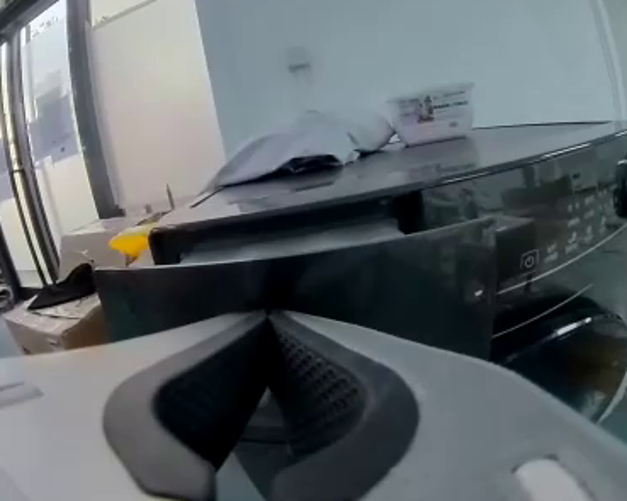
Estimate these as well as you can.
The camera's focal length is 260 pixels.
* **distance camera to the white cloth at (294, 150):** 0.316 meters
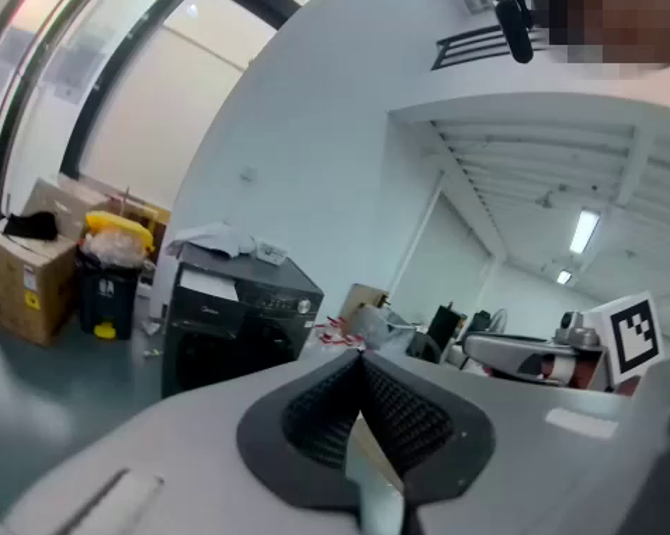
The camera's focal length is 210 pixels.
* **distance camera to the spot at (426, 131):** 1.800 meters
